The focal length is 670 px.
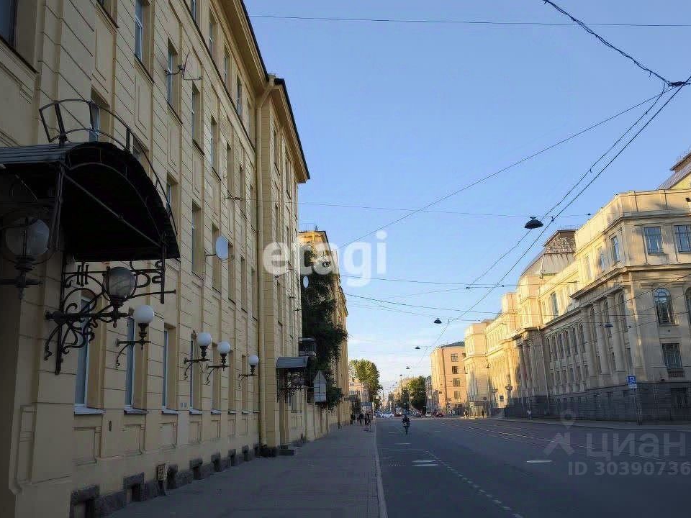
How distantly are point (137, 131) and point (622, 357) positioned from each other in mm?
55694

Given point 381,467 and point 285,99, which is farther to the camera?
point 285,99

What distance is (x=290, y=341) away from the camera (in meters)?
33.4

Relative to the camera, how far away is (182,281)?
15.3m

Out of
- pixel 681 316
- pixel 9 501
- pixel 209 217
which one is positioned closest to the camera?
pixel 9 501

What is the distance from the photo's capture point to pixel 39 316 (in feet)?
25.7

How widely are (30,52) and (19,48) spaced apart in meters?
0.16

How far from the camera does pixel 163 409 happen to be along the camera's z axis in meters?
13.9

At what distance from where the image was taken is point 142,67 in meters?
13.5

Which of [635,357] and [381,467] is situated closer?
[381,467]

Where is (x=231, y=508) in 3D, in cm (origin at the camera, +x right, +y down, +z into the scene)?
(-195, 425, 1137)

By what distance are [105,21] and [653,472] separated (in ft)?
49.8

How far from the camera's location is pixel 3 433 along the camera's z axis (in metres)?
7.19

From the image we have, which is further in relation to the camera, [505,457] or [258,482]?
[505,457]

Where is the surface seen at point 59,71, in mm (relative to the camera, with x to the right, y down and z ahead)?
(-3665, -2400, 8478)

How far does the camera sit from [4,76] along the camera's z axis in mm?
7506

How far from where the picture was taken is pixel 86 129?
26.9 ft

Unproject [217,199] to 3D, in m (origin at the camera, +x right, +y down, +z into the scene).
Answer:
(-3.80, -1.75, 19.71)

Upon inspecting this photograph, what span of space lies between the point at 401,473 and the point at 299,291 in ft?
76.5

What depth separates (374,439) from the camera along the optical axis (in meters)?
39.0

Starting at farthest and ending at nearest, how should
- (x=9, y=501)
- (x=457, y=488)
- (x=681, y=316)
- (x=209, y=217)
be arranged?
(x=681, y=316) → (x=209, y=217) → (x=457, y=488) → (x=9, y=501)

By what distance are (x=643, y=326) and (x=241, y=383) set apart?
145 feet

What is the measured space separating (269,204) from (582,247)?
47561mm
